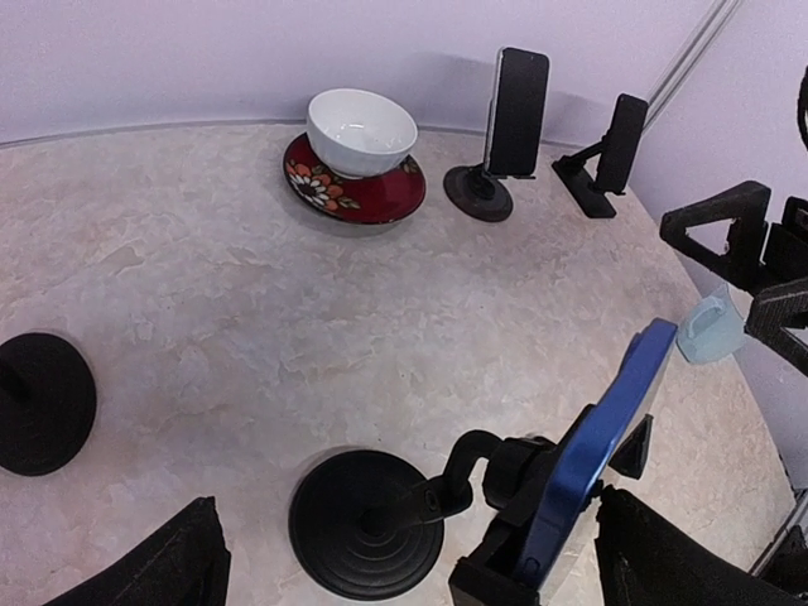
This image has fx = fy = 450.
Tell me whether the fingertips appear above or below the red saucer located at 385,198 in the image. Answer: Below.
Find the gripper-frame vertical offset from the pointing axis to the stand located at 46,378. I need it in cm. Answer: 7.3 centimeters down.
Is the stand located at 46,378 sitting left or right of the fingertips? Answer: Left.
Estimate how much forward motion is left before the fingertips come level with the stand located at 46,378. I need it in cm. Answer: 14.1 centimeters.
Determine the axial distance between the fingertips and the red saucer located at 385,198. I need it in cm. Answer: 41.3 centimeters.
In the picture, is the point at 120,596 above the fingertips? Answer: No.
